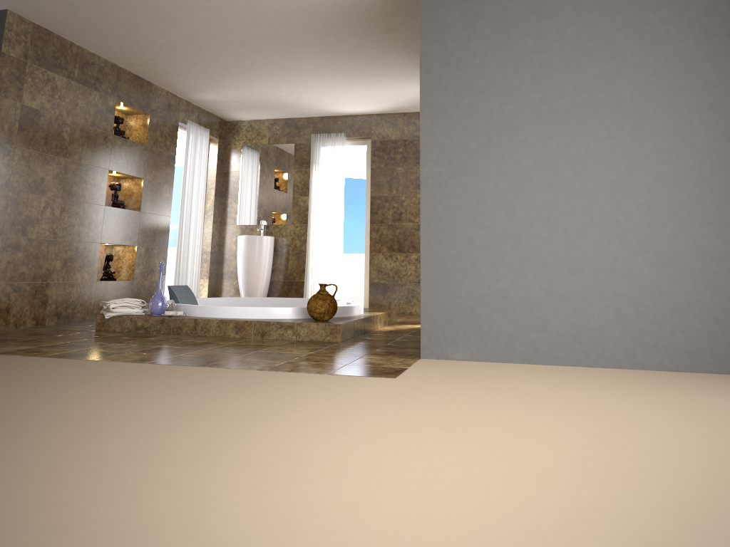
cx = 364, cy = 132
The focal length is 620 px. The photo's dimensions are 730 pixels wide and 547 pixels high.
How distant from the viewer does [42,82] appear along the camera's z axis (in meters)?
5.28

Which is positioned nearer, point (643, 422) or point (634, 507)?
point (634, 507)

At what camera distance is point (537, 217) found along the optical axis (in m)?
3.58

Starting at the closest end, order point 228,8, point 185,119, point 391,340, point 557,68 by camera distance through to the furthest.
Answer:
1. point 557,68
2. point 391,340
3. point 228,8
4. point 185,119

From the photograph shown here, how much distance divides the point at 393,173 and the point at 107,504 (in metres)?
6.57

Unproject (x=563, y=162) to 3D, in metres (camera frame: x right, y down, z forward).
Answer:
(1.17, 0.18, 3.62)

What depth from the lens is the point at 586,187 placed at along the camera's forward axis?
355 centimetres

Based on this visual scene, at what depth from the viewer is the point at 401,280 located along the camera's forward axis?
7.48 meters

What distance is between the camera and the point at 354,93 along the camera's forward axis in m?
7.14

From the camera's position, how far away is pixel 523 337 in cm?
346

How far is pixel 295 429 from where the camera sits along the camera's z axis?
76.0 inches

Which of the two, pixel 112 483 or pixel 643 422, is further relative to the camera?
pixel 643 422

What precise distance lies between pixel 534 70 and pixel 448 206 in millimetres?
982

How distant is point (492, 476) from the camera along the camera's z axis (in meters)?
1.52

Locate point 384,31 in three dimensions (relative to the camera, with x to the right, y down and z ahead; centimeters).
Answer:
(17, -86, 529)

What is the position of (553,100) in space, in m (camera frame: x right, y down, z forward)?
(1.13, -0.19, 3.71)

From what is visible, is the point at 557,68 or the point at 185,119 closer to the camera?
the point at 557,68

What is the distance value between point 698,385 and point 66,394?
8.99 feet

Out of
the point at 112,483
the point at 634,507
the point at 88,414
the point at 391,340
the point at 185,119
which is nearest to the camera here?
the point at 634,507

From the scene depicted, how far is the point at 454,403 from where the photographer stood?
2.36 meters

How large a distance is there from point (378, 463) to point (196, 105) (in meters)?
6.63

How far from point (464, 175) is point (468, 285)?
2.12ft

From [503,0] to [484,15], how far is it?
15 cm
